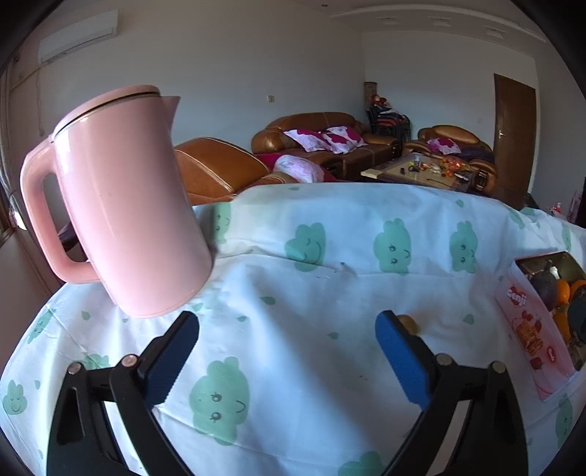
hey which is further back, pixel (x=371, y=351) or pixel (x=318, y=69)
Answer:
That's pixel (x=318, y=69).
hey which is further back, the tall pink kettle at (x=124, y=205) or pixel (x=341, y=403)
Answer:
That's the tall pink kettle at (x=124, y=205).
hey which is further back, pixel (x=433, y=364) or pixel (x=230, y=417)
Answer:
That's pixel (x=230, y=417).
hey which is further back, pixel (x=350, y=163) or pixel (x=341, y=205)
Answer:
That's pixel (x=350, y=163).
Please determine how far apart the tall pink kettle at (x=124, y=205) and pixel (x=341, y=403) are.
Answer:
I get 0.223 m.
